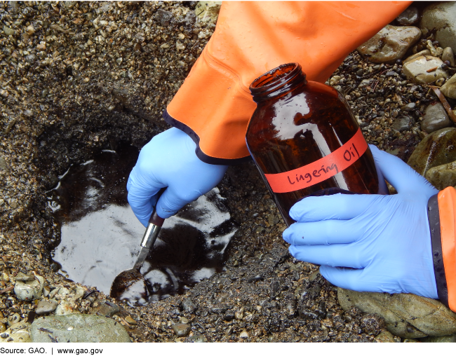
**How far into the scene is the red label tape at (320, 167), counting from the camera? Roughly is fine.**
Around 42 cm

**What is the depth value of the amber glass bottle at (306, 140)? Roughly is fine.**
Around 42 cm

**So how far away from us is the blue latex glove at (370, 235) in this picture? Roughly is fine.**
Around 45 cm

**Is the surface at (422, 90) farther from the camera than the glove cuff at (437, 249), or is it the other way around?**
The surface at (422, 90)

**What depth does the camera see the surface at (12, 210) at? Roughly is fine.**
Around 58 cm

